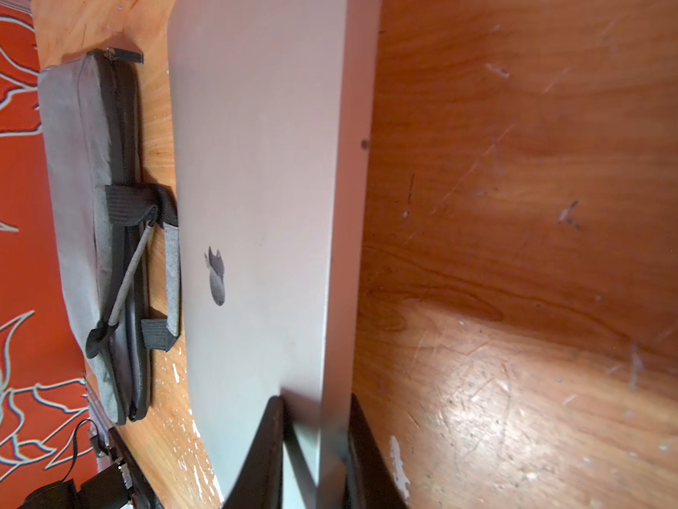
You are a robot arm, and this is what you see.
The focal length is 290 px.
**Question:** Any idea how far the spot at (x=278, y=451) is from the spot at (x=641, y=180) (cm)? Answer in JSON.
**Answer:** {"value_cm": 11.8}

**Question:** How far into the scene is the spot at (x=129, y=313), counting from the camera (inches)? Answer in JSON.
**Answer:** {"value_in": 11.5}

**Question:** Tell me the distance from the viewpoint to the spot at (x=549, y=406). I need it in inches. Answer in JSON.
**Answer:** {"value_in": 4.1}

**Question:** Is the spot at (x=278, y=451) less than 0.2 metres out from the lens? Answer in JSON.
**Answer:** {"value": true}

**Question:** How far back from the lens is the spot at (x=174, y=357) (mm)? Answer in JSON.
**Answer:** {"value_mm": 291}

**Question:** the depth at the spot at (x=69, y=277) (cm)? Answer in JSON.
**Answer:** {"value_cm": 39.8}

